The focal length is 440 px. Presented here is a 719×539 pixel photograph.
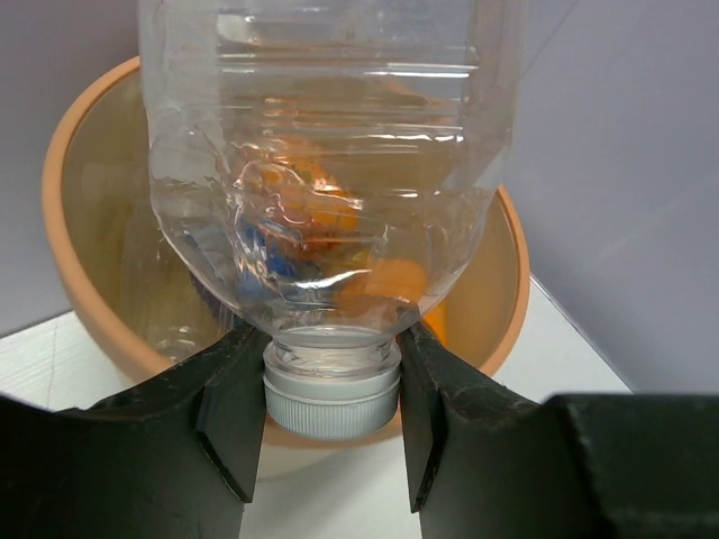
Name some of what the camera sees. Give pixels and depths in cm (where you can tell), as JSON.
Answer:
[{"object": "clear bottle", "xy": [326, 168]}, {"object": "bin", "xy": [102, 236], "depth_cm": 20.8}]

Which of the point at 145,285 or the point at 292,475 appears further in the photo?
the point at 292,475

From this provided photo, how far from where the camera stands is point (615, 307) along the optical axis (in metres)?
0.601

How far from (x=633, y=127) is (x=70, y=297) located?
581 millimetres

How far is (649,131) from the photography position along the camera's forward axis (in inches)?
19.54

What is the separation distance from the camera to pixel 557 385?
20.81 inches

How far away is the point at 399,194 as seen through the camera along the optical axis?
11.2cm

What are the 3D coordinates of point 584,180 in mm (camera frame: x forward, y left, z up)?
(568, -304, 121)

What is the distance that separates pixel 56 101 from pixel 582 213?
0.586m

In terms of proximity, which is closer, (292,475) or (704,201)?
(292,475)

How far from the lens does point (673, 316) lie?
0.551 meters

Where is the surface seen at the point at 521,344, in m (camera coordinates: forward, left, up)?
(0.545, -0.212, -0.087)

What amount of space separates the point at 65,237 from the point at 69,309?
26.9 cm

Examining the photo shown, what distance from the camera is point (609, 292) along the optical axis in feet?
1.966

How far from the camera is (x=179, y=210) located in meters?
0.099

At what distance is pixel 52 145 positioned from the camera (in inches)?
7.00

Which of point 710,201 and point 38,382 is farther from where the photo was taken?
point 710,201

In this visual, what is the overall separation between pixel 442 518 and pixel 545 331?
0.550 meters
